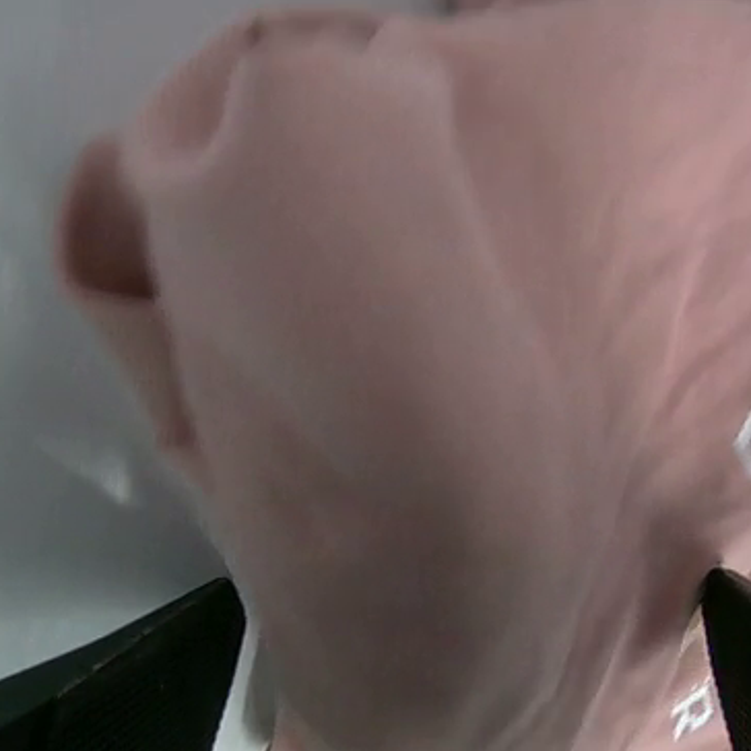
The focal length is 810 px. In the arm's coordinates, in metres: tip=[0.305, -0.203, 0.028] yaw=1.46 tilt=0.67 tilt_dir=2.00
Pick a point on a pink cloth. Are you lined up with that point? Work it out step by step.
Pink cloth: pixel (514, 320)
Where the gripper would land if lowered straight down: (413, 539)
Gap right in the picture ≈ -0.002 m
Gap up in the picture ≈ 0.057 m
Picture right, in the arm's axes = (cos(yaw), sin(yaw)) = (cos(1.46), sin(1.46)) = (0.111, 0.994)
Picture up, in the arm's axes = (-sin(yaw), cos(yaw)) = (-0.994, 0.111)
Move = gap right × picture right + gap up × picture up = -0.002 × (0.111, 0.994) + 0.057 × (-0.994, 0.111) = (-0.057, 0.004) m
Goal = tip + move = (0.305, -0.203) + (-0.057, 0.004) = (0.248, -0.199) m
Length of the move = √((-0.057)² + 0.004²) = 0.057 m
Lined up (within 0.02 m)? 0.057 ≥ 0.02, so no
